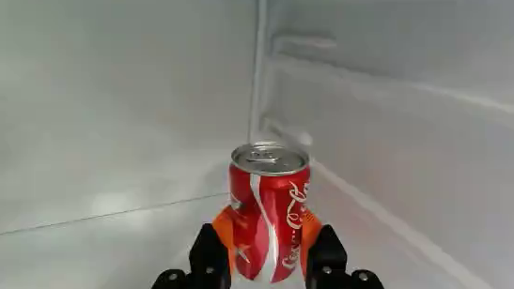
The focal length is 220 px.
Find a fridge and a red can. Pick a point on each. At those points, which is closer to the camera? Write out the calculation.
Fridge: pixel (122, 65), depth ≈ 19.0 cm
Red can: pixel (271, 173), depth ≈ 13.5 cm
Comparison: 13.5 < 19.0
Closer to the camera: red can
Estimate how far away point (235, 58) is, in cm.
23.2
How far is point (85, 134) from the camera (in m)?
0.199
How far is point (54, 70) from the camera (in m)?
0.170
